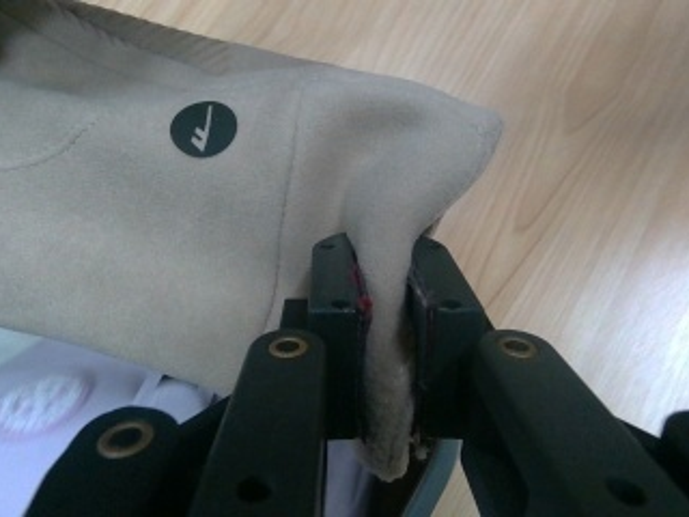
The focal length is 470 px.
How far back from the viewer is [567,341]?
19.7 cm

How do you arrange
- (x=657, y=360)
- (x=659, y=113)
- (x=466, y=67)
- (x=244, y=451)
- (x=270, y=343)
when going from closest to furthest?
(x=244, y=451) < (x=270, y=343) < (x=657, y=360) < (x=659, y=113) < (x=466, y=67)

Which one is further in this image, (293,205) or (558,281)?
(558,281)

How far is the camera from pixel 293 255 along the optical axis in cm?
13.1

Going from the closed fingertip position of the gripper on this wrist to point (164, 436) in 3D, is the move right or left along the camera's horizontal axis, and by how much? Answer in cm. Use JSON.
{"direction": "left", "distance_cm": 2.8}

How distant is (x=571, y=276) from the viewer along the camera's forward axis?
206 millimetres

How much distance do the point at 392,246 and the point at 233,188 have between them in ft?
0.18

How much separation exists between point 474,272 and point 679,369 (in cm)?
8.6

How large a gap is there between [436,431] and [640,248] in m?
0.17

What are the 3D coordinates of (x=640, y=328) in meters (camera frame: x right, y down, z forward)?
(0.120, 0.029, 0.193)

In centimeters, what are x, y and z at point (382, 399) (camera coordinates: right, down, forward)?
(0.7, 2.6, 8.5)

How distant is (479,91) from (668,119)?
0.09m

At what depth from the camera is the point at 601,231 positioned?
0.21 meters

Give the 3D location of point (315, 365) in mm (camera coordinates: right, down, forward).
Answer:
(-4, 15, 67)

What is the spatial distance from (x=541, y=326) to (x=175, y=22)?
1.011ft

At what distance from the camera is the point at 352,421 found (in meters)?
0.08

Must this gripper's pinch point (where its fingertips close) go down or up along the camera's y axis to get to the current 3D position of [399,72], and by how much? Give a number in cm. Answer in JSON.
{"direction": "up", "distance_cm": 11.3}

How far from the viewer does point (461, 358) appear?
0.08 meters

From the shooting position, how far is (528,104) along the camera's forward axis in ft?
0.79

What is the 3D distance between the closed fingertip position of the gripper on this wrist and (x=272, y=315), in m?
0.03

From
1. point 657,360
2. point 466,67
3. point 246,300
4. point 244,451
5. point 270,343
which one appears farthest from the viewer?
point 466,67

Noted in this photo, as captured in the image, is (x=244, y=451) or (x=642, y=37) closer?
(x=244, y=451)

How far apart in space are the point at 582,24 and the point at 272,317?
23.8 centimetres

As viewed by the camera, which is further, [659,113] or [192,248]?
[659,113]

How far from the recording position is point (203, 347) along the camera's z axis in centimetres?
12.1

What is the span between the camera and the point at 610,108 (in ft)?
0.76

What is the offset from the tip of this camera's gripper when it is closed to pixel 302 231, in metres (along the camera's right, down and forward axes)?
(-0.018, -0.015, 0.016)
